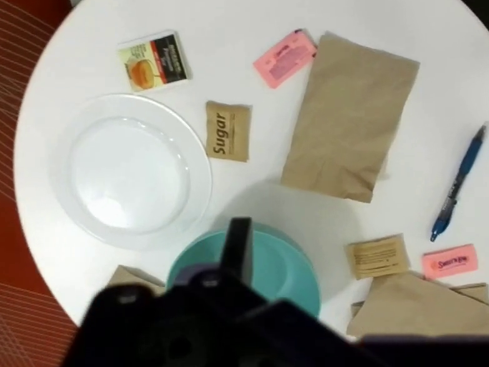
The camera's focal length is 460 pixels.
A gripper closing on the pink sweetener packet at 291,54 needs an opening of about 3.3 cm.
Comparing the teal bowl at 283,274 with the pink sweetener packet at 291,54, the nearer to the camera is the pink sweetener packet.
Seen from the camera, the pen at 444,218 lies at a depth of 51.6 cm.
